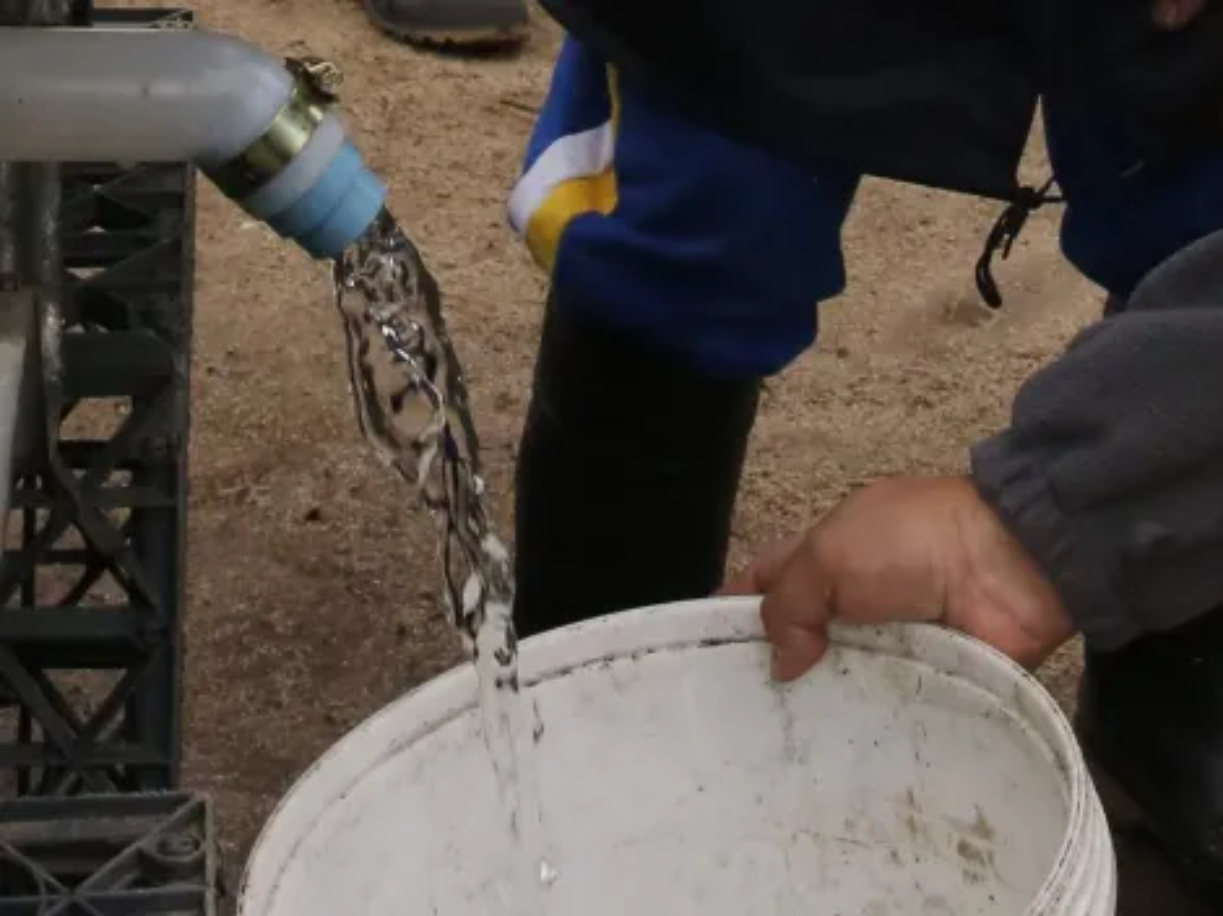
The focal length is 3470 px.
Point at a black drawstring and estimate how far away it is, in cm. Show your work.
Pixel: (1008, 235)
Opposite edges: (979, 290), (1049, 180)
Span in pixels = sqrt((1049 - 979)**2 + (290 - 180)**2) = 130 px
True span ~ 6.4 cm
Distance from the camera = focal length * true span / span in pixels = 3470 * 6.4 / 130 = 170.8 cm
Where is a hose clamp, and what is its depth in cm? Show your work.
Pixel: (284, 128)
Opposite edges: (230, 196), (334, 66)
Span in pixels = sqrt((334 - 230)**2 + (196 - 66)**2) = 166 px
True span ~ 6.1 cm
Distance from the camera = focal length * true span / span in pixels = 3470 * 6.1 / 166 = 127.5 cm
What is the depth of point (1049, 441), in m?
1.42
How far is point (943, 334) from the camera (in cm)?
243.2
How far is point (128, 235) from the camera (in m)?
1.86
